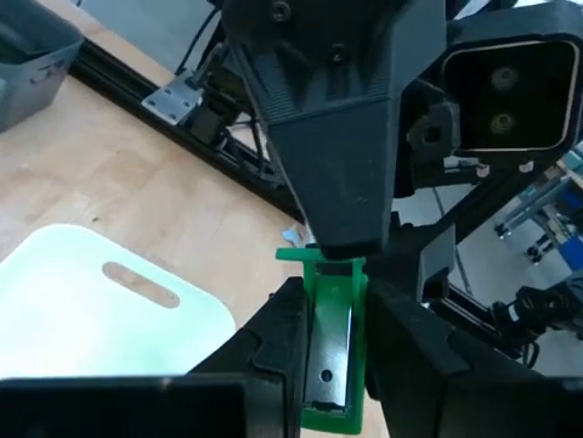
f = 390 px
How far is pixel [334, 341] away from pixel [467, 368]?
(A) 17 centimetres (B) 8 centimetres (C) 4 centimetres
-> C
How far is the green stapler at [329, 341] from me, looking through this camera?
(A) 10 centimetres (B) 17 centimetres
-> A
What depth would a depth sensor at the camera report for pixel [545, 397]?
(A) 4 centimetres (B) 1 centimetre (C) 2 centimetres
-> A
